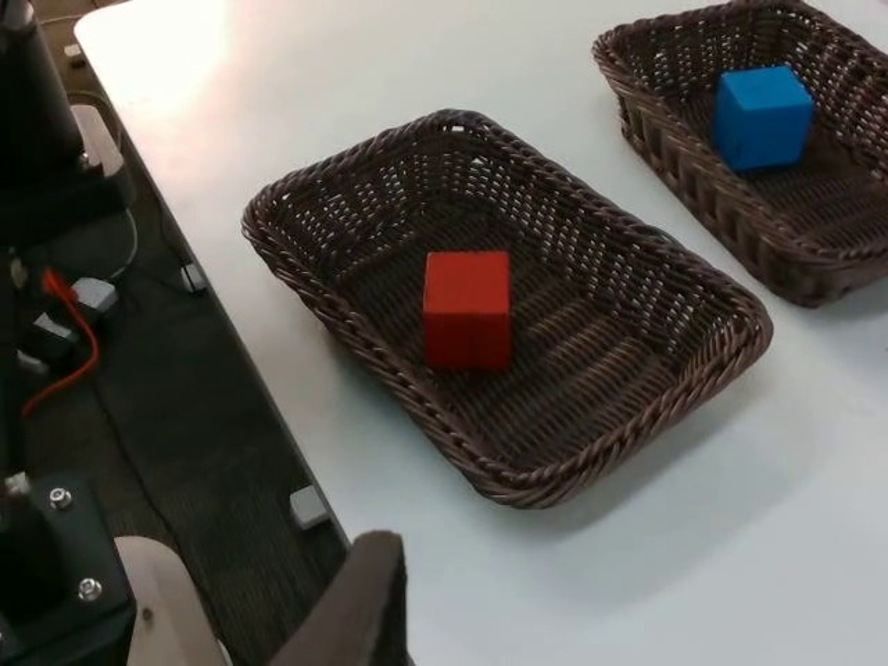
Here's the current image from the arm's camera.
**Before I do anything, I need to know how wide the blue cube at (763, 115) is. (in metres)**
Maybe 0.070 metres.

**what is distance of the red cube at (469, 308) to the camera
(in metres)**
Looks like 0.466 metres.

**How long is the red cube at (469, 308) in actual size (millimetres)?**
close to 69 millimetres

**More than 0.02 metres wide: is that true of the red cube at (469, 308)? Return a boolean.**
True

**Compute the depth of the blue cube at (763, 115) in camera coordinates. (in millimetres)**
The depth is 584 millimetres.

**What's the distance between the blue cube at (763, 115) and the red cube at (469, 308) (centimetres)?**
My estimate is 27.4 centimetres.

